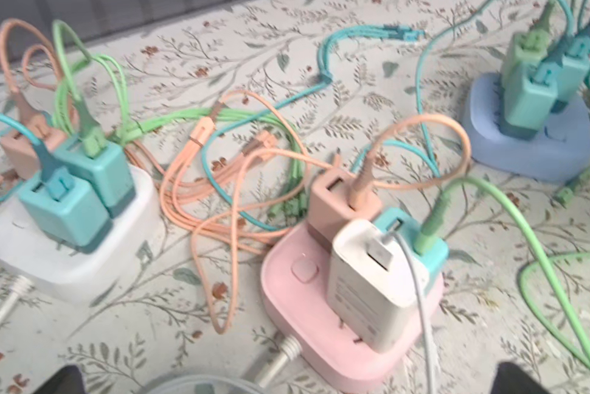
Sweeping your gaze from the left side of the picture, which of the teal plug seen at (105, 172) or the white plug seen at (368, 284) would you notice earlier?
the teal plug
From the camera's view, if a tape measure were pulled out from the teal plug seen at (105, 172) to reach the gripper, which way would it extend, right or left?
right
